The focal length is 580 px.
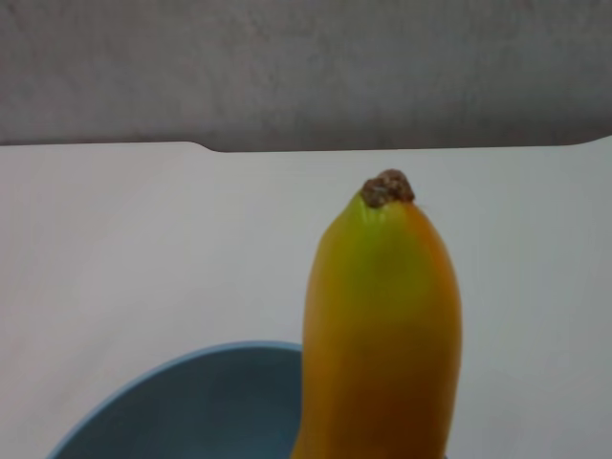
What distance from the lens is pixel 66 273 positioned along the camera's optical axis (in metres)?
0.441

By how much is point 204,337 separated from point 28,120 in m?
0.443

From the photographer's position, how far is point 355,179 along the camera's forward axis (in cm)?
47.0

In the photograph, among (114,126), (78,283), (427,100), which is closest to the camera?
(78,283)

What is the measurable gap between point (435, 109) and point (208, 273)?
0.246 meters

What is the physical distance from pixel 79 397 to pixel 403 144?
13.55 inches

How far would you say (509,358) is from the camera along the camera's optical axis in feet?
0.970

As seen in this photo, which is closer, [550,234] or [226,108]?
[550,234]

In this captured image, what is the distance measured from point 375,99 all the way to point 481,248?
20.0 centimetres

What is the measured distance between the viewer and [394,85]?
50.1 cm

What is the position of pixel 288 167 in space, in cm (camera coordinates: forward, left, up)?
(50.8, 2.1, 5.6)

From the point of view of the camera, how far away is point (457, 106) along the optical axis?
49.7 cm

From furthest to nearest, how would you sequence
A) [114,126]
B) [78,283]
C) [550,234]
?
[114,126] > [78,283] > [550,234]

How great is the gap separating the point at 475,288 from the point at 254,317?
0.134 m

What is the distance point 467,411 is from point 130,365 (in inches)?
7.60

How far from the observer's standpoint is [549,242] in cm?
36.3

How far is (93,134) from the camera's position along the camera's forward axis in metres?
0.647

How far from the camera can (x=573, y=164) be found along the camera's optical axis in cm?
42.6

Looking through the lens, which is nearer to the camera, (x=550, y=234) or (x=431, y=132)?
(x=550, y=234)

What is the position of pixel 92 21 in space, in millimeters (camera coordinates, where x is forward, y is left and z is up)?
(552, 208, 198)

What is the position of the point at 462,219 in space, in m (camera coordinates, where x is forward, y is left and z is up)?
(0.399, -0.103, 0.008)

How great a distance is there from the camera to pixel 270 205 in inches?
18.28

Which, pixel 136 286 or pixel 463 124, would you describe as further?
pixel 463 124
